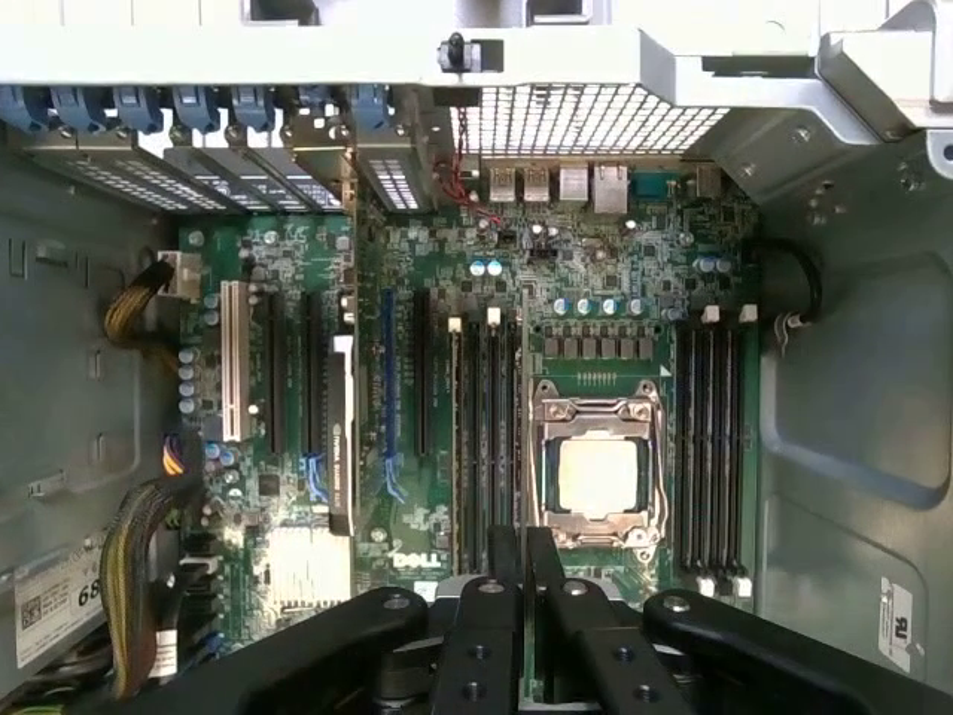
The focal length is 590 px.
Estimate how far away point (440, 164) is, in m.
0.292
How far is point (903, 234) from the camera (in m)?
0.211
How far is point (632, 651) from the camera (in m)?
0.084
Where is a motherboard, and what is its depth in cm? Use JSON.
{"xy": [405, 383], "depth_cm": 32.5}
